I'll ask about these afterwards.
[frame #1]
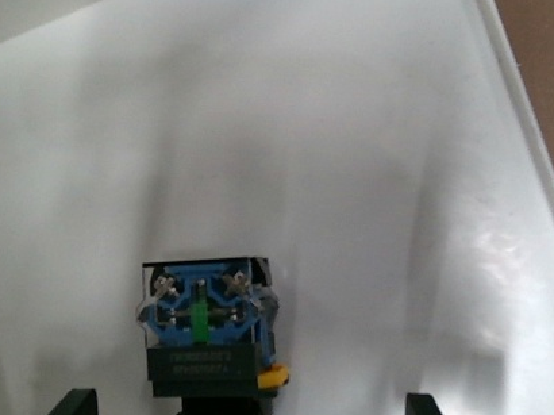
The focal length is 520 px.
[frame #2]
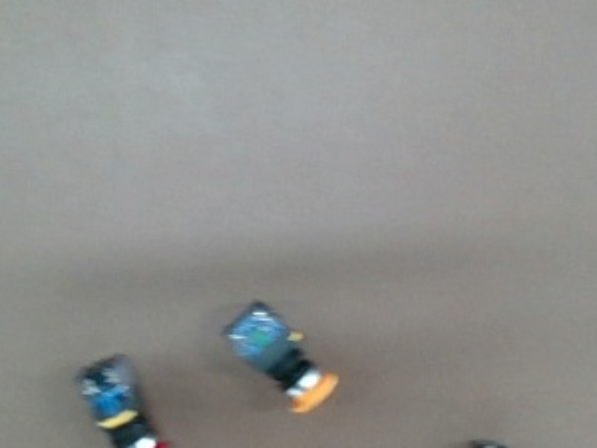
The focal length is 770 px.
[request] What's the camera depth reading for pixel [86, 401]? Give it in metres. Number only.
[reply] 0.553
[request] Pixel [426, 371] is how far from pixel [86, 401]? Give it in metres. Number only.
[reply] 0.252
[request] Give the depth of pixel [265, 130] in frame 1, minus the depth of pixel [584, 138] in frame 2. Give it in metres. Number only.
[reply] -0.391
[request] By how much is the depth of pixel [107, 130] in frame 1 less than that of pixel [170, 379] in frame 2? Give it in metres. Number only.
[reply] 0.368
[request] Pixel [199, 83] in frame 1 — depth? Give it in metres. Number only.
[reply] 0.183
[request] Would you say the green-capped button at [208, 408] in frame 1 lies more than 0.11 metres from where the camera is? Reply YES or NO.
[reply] YES
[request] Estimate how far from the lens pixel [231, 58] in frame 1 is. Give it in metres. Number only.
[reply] 0.181
